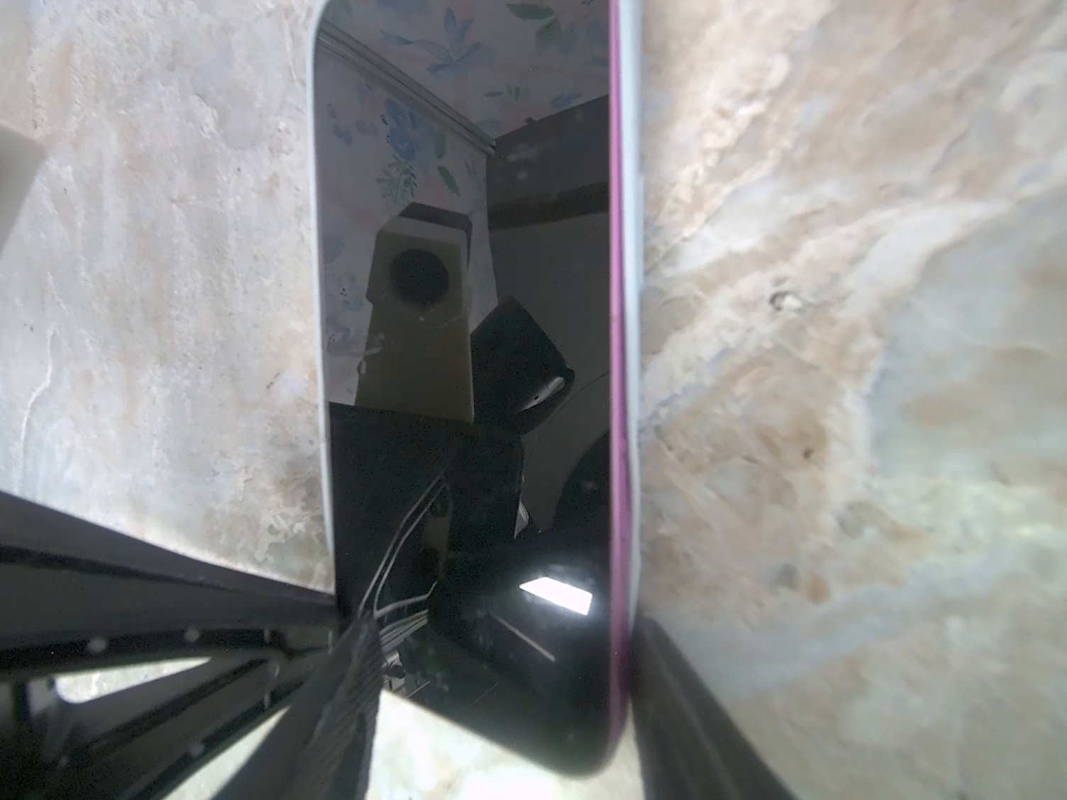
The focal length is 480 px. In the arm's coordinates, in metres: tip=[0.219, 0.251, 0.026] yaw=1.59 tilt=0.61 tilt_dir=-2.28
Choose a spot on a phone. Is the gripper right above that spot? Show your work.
Phone: at (475, 59)
Where the gripper would land: (513, 629)
Gap right in the image ≈ -0.009 m
Gap up in the image ≈ 0.109 m
Image right, in the arm's axes = (cos(yaw), sin(yaw)) = (cos(1.59), sin(1.59)) = (-0.019, 1.000)
Image up, in the arm's axes = (-sin(yaw), cos(yaw)) = (-1.000, -0.019)
Move = gap right · image right + gap up · image up = -0.009 · (-0.019, 1.000) + 0.109 · (-1.000, -0.019) = (-0.109, -0.011) m
Target = tip + move = (0.219, 0.251) + (-0.109, -0.011) = (0.110, 0.240) m
Distance to move = √((-0.109)² + (-0.011)²) = 0.110 m
Lined up (within 0.02 m)? 0.110 ≥ 0.02, so no
